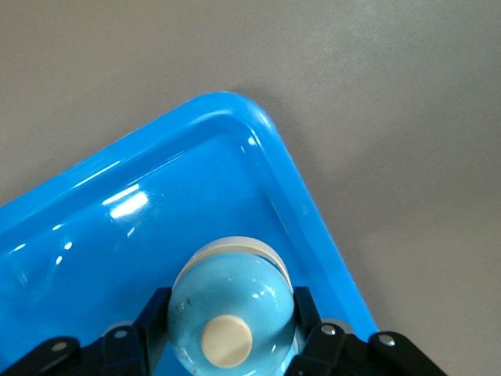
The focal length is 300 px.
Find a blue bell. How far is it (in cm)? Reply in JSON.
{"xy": [232, 309], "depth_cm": 11.8}
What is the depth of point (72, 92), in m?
0.21
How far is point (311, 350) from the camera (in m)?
0.10
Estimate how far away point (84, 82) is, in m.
0.21
